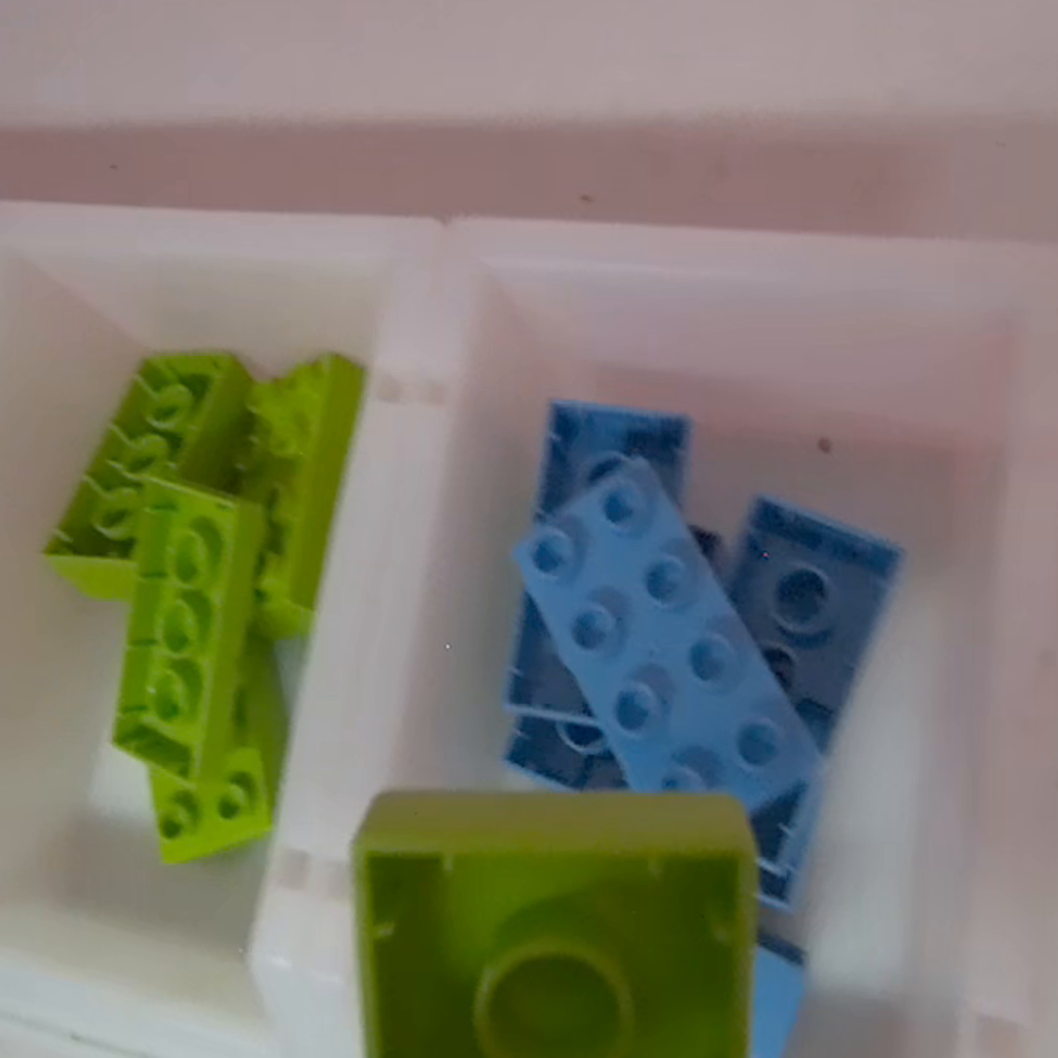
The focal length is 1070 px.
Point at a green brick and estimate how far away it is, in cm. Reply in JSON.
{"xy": [198, 533], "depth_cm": 25.3}
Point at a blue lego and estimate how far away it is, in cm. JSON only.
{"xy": [655, 647], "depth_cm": 19.8}
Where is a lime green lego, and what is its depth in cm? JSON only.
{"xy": [559, 919], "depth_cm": 8.0}
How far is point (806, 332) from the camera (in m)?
0.212
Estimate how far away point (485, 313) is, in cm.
21.6
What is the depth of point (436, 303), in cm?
21.6
